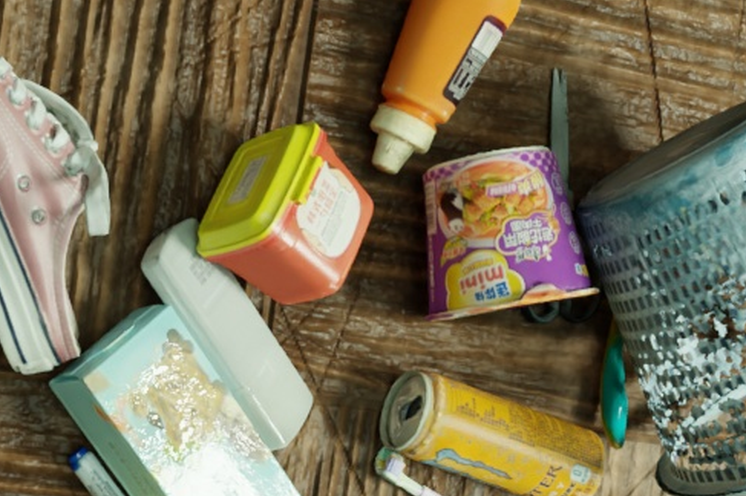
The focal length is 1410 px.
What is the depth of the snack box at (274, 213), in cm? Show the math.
Edge pixels: (319, 126), (242, 278)
Real span across the line of sight ~ 10.4 cm
Apparent span = sqrt((319 - 242)**2 + (278 - 126)**2) = 170 px
Depth = focal length * real span / apparent span = 1410 * 10.4 / 170 = 86.3 cm
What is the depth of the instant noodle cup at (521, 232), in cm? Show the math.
Edge pixels: (428, 317), (597, 288)
Real span across the line of sight ~ 10.9 cm
Apparent span = sqrt((597 - 428)**2 + (317 - 288)**2) = 171 px
Depth = focal length * real span / apparent span = 1410 * 10.9 / 171 = 89.9 cm
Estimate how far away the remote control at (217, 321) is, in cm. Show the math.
Edge pixels: (161, 233), (299, 433)
Real span across the line of sight ~ 15.0 cm
Apparent span = sqrt((299 - 161)**2 + (433 - 233)**2) = 243 px
Depth = focal length * real span / apparent span = 1410 * 15.0 / 243 = 87.0 cm
